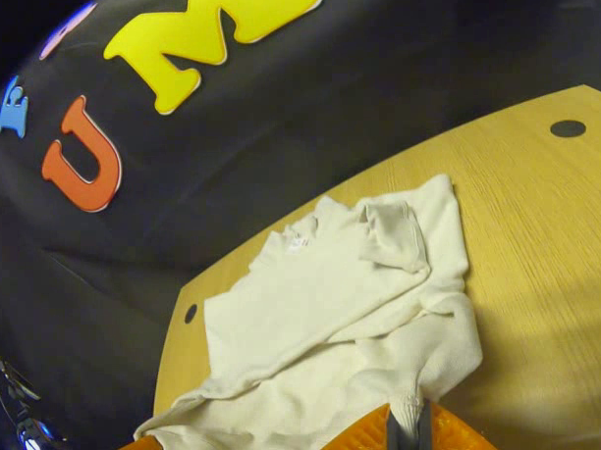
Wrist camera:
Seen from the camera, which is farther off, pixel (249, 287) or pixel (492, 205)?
Pixel (249, 287) is deeper.
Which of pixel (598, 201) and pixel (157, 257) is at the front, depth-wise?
Pretty sure it's pixel (598, 201).
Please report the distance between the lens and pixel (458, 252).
Depth: 28.0 centimetres.
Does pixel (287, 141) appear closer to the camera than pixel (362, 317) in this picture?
Nope.
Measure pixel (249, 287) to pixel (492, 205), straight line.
Around 38.0 centimetres, point to point.
